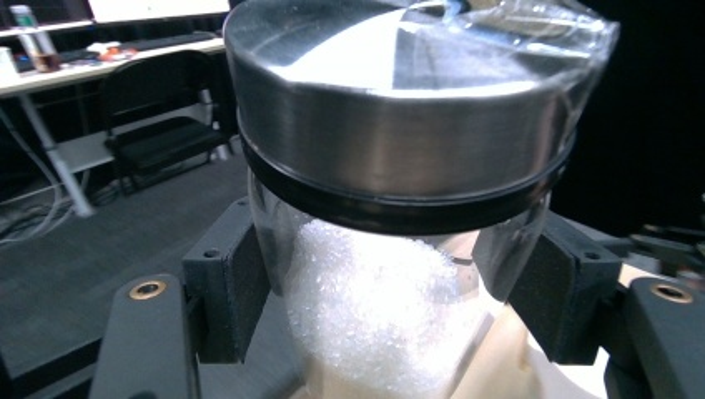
### What's the distance to the spot at (122, 80) from the camera position (feet)? Roughly is fine. Leave out the unit.
4

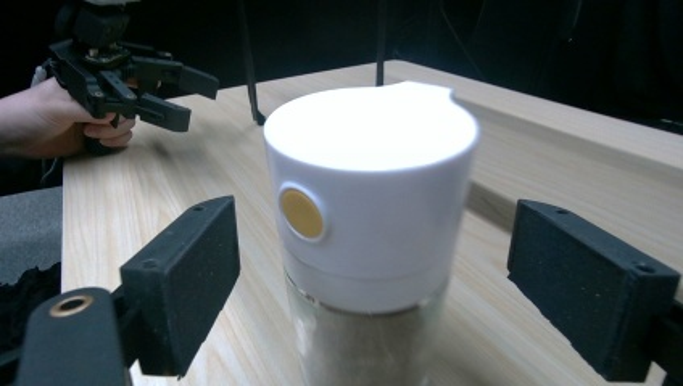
### What's the distance to the spot at (479, 50) from the camera position (feet)? Roughly is fine. Leave out the unit.
3

